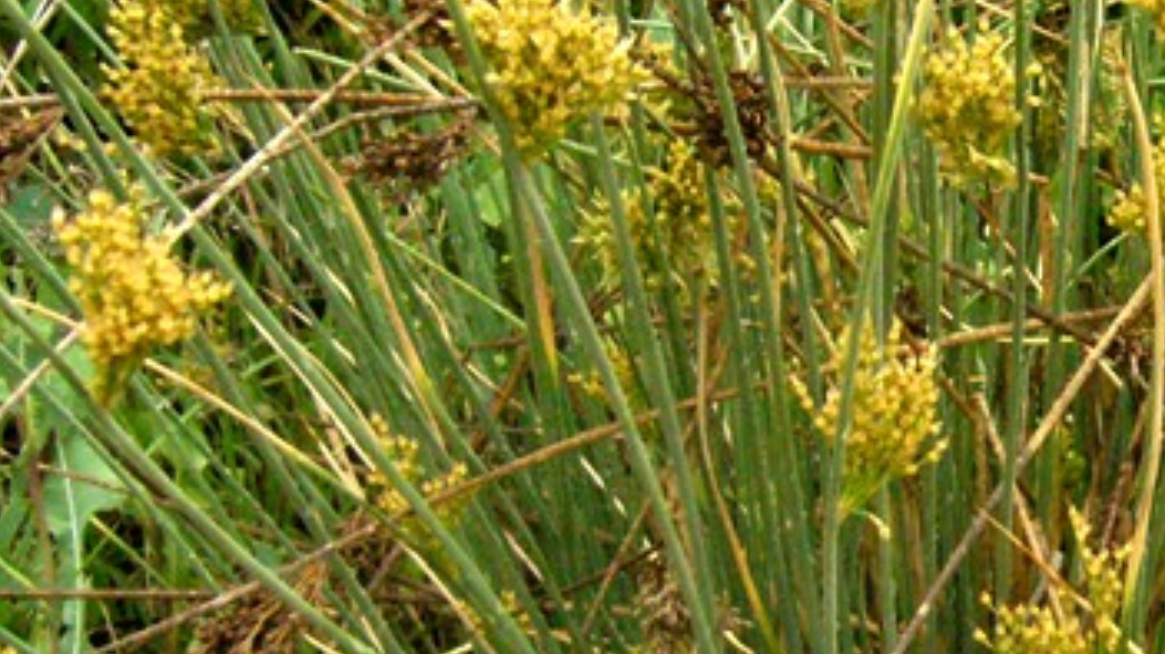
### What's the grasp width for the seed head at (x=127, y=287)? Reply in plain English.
Side to side, the width of the seed head at (x=127, y=287) is about 4 cm.

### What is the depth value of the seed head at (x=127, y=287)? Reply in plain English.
The distance between the lens and the seed head at (x=127, y=287) is 98 cm.

